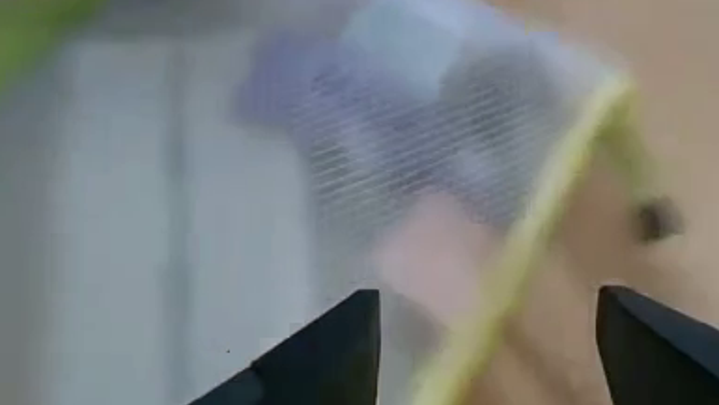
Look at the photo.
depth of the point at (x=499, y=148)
Roughly 27.3 centimeters.
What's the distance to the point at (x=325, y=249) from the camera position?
Roughly 25.0 centimeters.
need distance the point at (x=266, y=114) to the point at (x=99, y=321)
Roughly 10.5 centimeters.
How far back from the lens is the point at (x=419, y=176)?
Roughly 26.5 centimeters.
